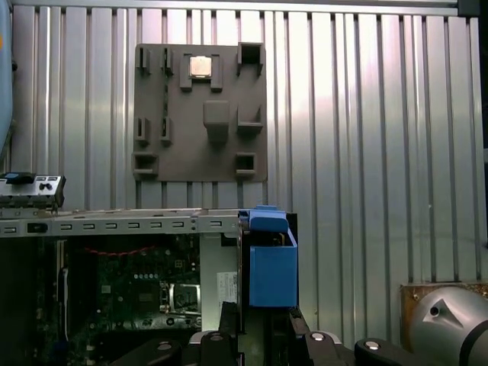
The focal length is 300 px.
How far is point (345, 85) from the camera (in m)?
0.496
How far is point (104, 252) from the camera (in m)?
0.307
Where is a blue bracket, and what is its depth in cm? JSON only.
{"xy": [273, 264], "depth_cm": 13.0}
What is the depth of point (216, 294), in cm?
31.6
